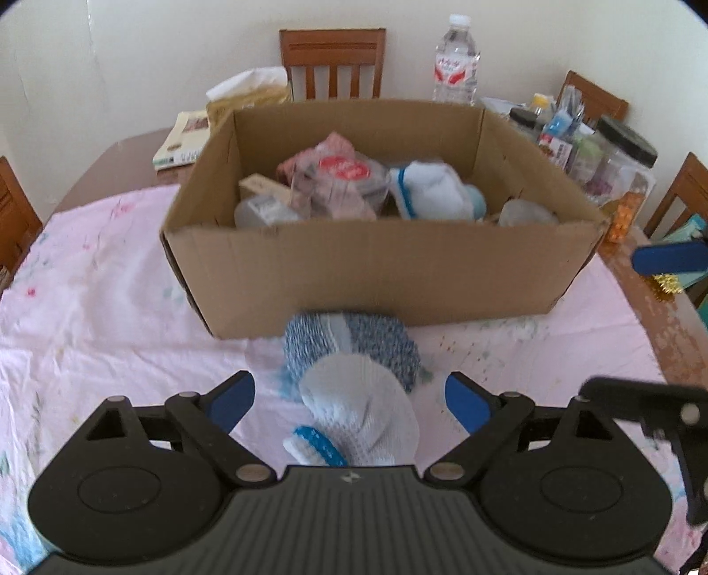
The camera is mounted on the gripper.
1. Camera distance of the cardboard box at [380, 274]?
Roughly 187 mm.
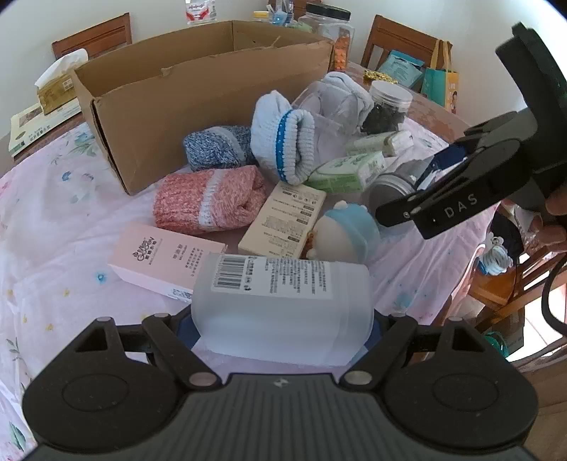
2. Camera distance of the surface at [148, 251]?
Roughly 159 mm.
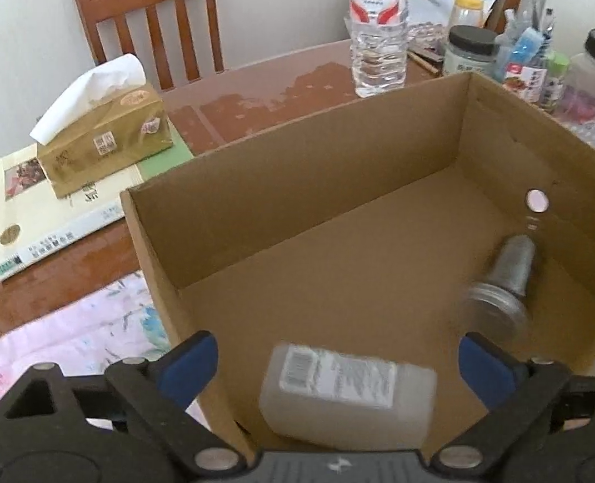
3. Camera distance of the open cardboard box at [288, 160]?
Roughly 275 mm.
